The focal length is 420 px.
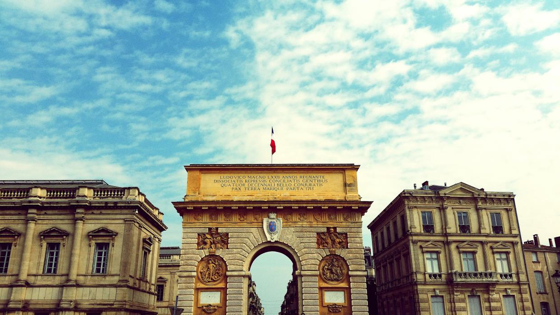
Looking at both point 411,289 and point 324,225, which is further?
point 411,289

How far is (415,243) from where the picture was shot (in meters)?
36.0

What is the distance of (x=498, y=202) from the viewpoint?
37812 mm

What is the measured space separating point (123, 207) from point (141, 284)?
6273 mm

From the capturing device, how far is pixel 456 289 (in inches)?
1371

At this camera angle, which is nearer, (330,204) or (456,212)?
(330,204)

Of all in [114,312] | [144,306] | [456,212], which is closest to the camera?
[114,312]

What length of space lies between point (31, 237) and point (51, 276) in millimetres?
3022

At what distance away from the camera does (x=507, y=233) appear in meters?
36.9

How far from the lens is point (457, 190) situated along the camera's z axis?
37.5m

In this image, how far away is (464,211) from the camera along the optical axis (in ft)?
122

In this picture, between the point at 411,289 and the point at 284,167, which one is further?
the point at 411,289

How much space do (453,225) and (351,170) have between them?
14245 mm

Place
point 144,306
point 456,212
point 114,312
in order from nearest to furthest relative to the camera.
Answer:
1. point 114,312
2. point 144,306
3. point 456,212

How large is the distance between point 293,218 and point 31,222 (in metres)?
17.3

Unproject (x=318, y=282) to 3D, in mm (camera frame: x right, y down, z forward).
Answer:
(2328, 7631, 25922)

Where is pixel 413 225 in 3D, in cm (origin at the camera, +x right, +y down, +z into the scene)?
(1146, 590, 3650)

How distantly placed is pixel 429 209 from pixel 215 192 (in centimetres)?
1992

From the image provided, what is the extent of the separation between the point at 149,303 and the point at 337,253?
1586 cm

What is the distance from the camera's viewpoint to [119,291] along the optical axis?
2683 centimetres

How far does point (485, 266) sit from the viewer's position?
117 feet

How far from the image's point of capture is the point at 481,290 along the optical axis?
3506cm

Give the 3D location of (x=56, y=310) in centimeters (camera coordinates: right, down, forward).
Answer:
(-1372, 938, 2605)
